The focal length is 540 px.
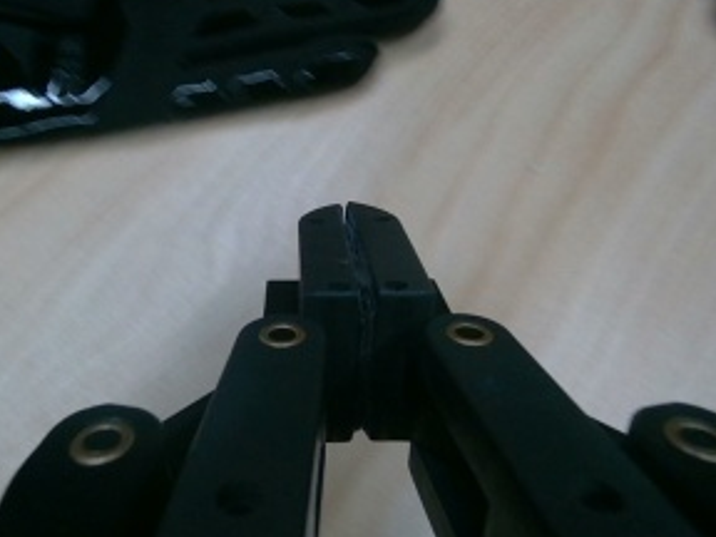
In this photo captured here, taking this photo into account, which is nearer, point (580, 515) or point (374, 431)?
point (580, 515)

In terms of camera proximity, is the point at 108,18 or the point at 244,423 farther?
the point at 108,18

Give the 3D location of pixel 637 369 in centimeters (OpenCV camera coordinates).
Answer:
(6.9, 2.5, 14.2)

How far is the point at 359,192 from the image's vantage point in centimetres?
15.3

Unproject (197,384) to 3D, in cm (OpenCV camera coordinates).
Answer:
(-3.9, 2.8, 12.7)

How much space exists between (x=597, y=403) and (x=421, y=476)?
72 mm

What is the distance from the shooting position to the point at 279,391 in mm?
65

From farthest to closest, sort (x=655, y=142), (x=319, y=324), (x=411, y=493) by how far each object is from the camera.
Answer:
(x=655, y=142), (x=411, y=493), (x=319, y=324)

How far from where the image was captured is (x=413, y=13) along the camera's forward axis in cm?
16.7

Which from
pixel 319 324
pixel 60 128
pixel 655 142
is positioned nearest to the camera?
pixel 319 324

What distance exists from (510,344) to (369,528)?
0.213 feet

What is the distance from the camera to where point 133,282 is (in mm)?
135

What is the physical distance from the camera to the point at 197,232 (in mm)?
143

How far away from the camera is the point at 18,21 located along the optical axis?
147 millimetres

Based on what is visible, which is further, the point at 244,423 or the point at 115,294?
the point at 115,294

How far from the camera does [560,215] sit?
0.158 meters

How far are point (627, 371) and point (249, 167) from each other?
0.370ft

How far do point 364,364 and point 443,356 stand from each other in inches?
0.68

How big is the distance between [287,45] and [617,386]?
0.422 feet

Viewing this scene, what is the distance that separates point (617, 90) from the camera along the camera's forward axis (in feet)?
0.590

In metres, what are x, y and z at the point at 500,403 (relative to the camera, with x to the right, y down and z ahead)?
(0.016, 0.016, 0.065)

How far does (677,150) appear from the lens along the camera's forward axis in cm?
17.3

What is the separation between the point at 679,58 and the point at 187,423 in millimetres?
199
